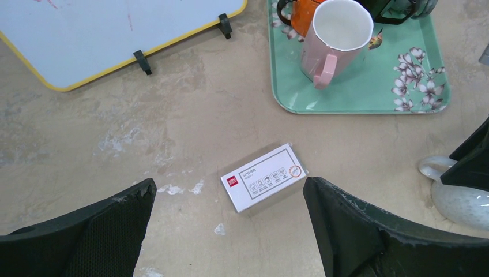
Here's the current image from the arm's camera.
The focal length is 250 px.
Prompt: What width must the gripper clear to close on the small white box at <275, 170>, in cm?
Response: 5.3 centimeters

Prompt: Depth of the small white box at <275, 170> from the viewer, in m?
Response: 0.352 meters

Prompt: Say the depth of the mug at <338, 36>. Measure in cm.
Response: 35.4 centimeters

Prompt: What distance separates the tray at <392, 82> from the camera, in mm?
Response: 434 millimeters

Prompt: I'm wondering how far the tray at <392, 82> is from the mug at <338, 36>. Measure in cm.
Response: 15.6 centimeters

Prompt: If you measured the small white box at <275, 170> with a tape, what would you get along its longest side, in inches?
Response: 4.3 inches

